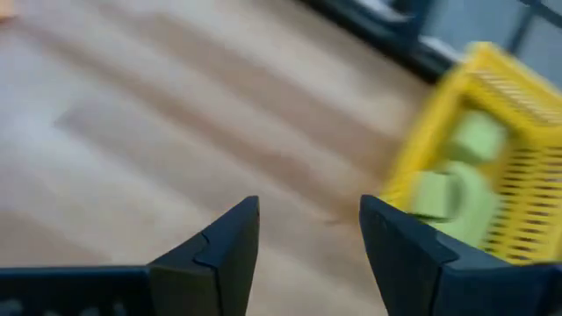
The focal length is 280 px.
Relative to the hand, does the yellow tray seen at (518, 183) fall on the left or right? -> For the yellow tray seen at (518, 183), it's right.
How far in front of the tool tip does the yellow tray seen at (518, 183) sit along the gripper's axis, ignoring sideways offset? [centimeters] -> Something like 11.6 cm.
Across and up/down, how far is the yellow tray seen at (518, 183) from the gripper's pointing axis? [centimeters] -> It's 18.1 cm right and 4.5 cm down.
